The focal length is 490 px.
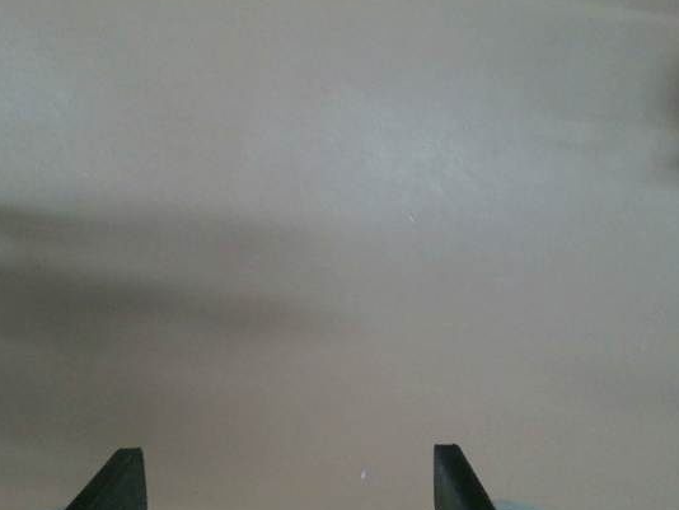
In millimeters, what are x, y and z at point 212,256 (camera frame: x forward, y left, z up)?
(508, 132, -2)

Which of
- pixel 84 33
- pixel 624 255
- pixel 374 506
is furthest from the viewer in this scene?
pixel 374 506

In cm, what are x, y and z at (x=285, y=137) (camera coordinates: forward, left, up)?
(49.3, 5.4, 11.6)

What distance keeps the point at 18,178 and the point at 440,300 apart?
0.452 m

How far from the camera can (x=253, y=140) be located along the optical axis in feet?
1.618

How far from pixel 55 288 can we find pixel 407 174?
0.387 meters

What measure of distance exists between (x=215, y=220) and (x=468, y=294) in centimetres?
27.4

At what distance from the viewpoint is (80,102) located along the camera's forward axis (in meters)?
0.482

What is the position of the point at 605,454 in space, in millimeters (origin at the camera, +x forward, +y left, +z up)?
(550, -299, -225)

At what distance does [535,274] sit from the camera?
1.699 feet

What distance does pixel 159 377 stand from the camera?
1.723 ft

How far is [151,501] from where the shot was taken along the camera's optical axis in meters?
0.543

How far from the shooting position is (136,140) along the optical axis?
0.489 meters

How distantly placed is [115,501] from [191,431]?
44.6 centimetres

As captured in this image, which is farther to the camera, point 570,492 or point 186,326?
point 570,492

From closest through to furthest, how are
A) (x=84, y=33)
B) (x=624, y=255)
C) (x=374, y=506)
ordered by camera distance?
(x=84, y=33) → (x=624, y=255) → (x=374, y=506)

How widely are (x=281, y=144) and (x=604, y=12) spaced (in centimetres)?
33.3

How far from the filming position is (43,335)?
0.514 meters

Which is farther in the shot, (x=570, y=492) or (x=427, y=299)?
(x=570, y=492)

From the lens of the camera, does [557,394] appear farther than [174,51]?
Yes

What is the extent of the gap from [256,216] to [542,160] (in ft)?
0.962

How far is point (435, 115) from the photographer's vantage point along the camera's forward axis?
0.493m

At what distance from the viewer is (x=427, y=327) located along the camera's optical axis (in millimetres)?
524
